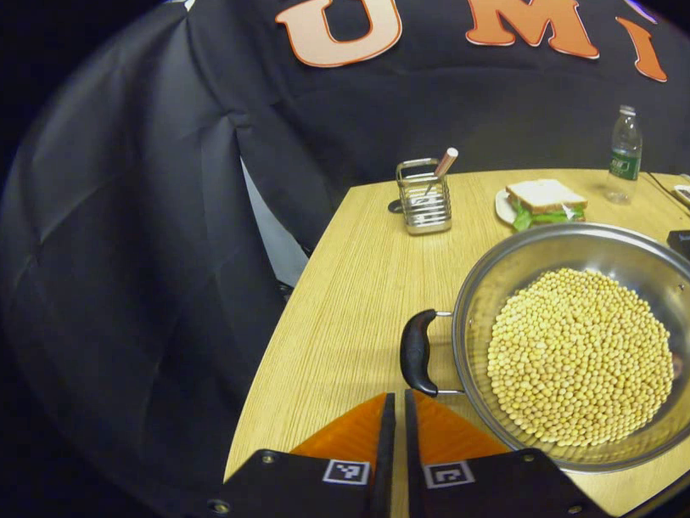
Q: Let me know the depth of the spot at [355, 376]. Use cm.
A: I'd estimate 22.9 centimeters.
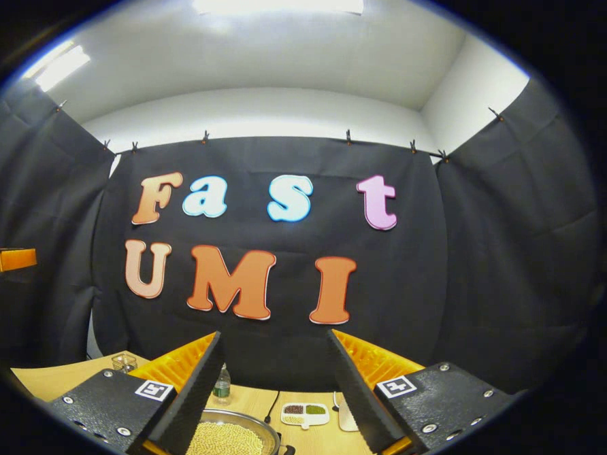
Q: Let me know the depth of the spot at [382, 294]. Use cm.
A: I'd estimate 74.6 centimeters.
